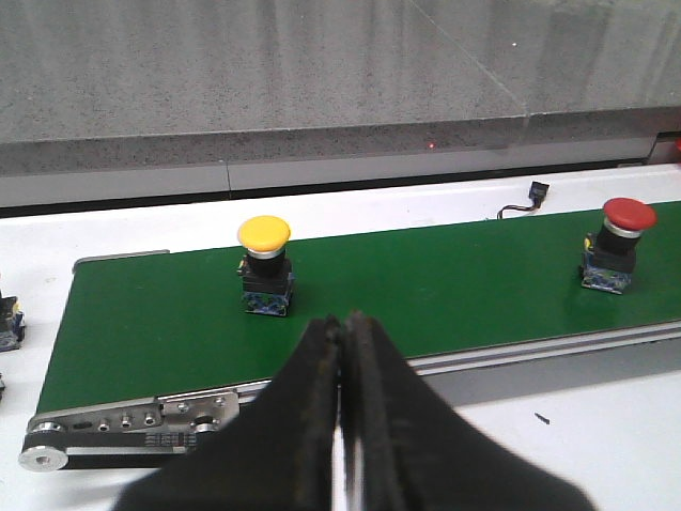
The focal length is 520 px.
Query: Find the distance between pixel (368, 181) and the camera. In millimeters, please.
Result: Approximately 682 millimeters.
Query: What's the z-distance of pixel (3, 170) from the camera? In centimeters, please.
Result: Approximately 56.8 centimeters.
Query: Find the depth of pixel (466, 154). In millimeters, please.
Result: Approximately 681 millimeters.
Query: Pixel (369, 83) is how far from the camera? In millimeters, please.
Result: Approximately 699 millimeters.
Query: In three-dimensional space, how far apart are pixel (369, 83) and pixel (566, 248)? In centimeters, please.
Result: Approximately 35.5 centimeters.
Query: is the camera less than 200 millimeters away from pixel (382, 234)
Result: No.
